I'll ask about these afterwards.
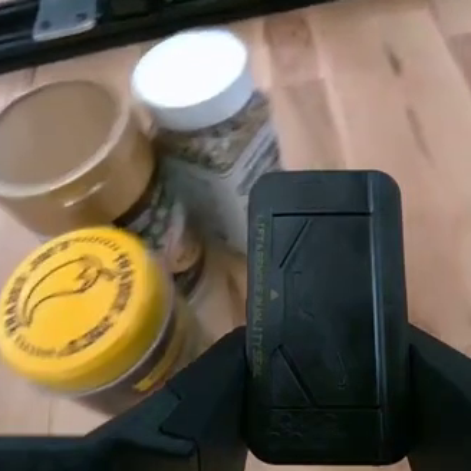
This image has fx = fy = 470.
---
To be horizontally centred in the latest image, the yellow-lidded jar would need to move right.
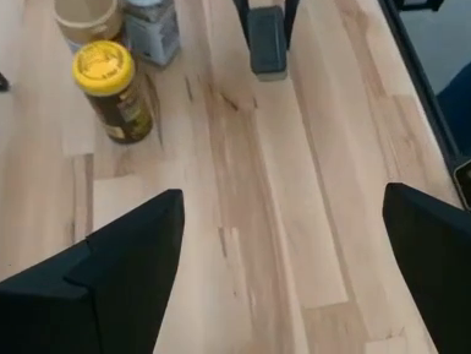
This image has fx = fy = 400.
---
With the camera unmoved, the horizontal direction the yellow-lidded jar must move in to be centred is right.
